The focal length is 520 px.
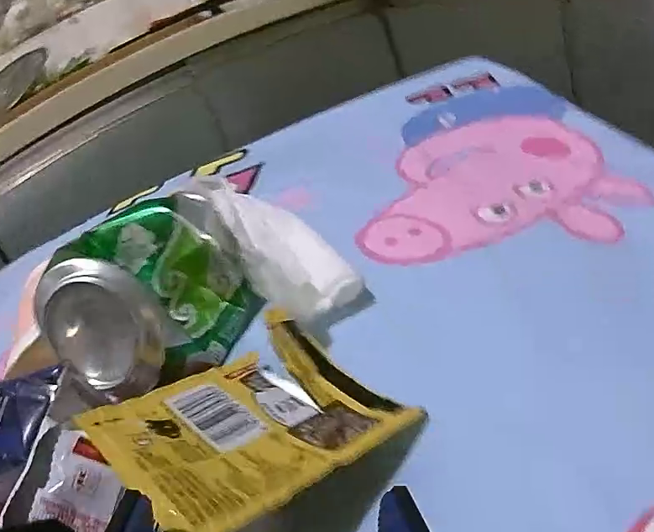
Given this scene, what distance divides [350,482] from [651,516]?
4.07 inches

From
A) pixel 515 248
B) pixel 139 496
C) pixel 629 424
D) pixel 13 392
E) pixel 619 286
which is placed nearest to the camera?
pixel 139 496

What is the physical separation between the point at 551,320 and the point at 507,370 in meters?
0.032

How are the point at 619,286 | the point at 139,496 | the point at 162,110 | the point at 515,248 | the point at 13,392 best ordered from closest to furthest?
the point at 139,496
the point at 13,392
the point at 619,286
the point at 515,248
the point at 162,110

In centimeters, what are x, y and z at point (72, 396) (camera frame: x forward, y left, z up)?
(17.7, 9.8, -4.7)

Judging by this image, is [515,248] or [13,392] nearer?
[13,392]

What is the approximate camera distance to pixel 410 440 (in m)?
0.172

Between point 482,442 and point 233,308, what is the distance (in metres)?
0.136

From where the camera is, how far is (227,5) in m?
0.865

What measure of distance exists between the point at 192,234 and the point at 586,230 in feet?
0.631

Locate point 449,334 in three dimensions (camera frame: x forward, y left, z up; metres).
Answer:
(0.207, -0.050, -0.027)

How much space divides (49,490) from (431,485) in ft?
0.405

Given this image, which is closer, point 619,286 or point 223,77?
point 619,286

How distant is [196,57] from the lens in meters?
0.749

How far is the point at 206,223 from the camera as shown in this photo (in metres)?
0.251

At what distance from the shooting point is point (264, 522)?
0.152 metres

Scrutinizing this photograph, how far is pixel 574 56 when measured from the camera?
2.004 feet

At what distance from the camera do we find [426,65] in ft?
2.860

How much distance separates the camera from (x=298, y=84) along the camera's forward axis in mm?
854

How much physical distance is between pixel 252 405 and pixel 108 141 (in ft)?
2.169

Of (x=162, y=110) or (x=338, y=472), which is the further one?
(x=162, y=110)

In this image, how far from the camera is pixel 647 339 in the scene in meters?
0.174

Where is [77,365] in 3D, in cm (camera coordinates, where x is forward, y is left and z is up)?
(19.5, 10.4, -3.8)
